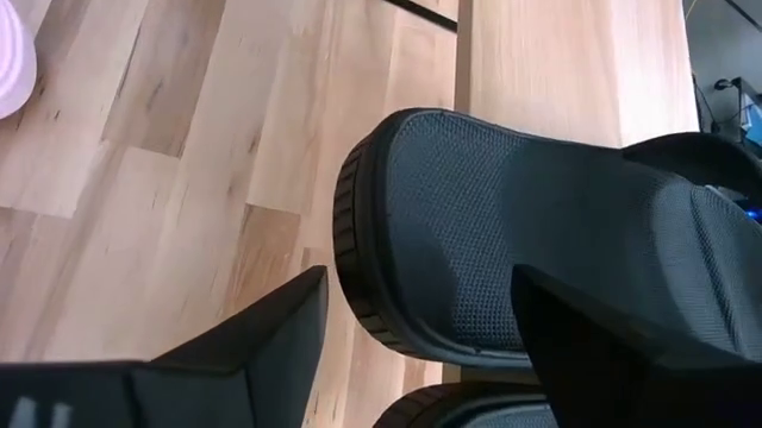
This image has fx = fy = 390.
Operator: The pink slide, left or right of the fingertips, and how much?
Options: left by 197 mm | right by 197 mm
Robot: left by 197 mm
